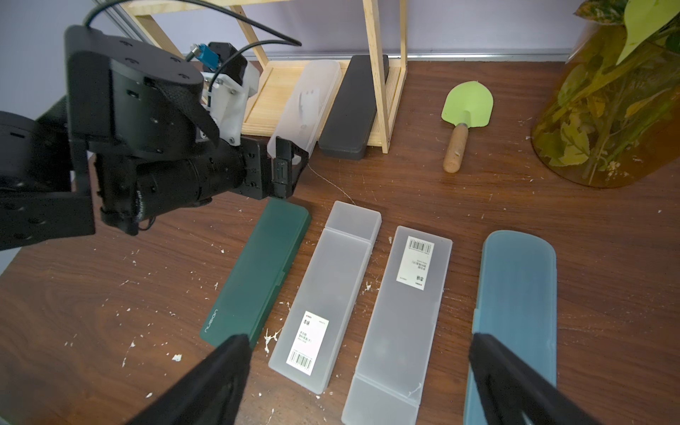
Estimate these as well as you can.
From the camera, how far is point x=436, y=238?
(1) 0.14m (2) 0.30m (3) 0.65m
-> 2
Compute the depth of point x=154, y=200 in camera coordinates.
(1) 0.86m (2) 0.33m (3) 0.20m (4) 0.53m
-> 3
Verify: point x=332, y=58 has smaller depth from the camera than point x=394, y=146.
(1) Yes (2) No
-> 2
